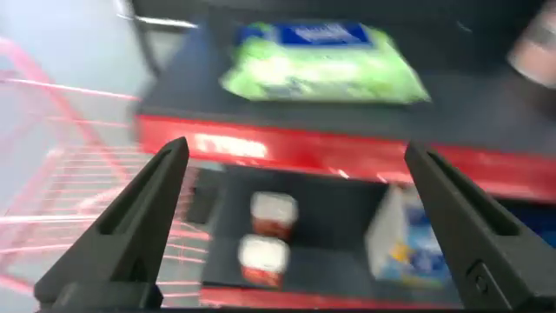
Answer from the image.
Q: Guess how far the surface at [492, 166] is from the lens. Answer in mm. Roughly is fine. Digits only.
A: 272
Q: Is the surface at [461, 233] at a shallower depth than the blue-and-white carton seen at [404, 239]? Write 1 for yes and 0 for no.
A: 1
Q: From the camera's point of view, is the surface at [202, 36] or the surface at [194, 149] farther away?
A: surface at [202, 36]
Q: Estimate the camera's range to the surface at [263, 54]. Answer in mm. Roughly is fine. Digits only.
A: 280
Q: Along the viewing direction, how far away is the surface at [317, 129]? Answer in mm. Roughly is fine. Digits only.
A: 274
Q: does the camera sit more than 200 mm from the surface at [420, 46]
Write 1 for yes and 0 for no.
A: 1
